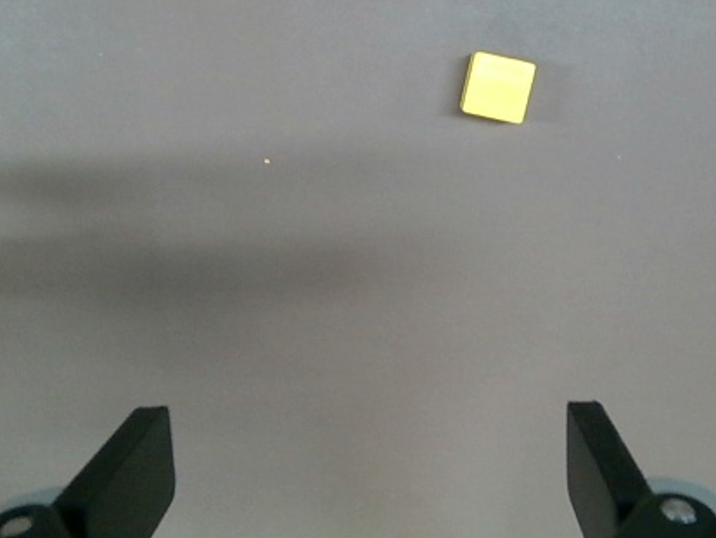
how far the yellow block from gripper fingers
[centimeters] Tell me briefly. Roughly 41.4 cm.
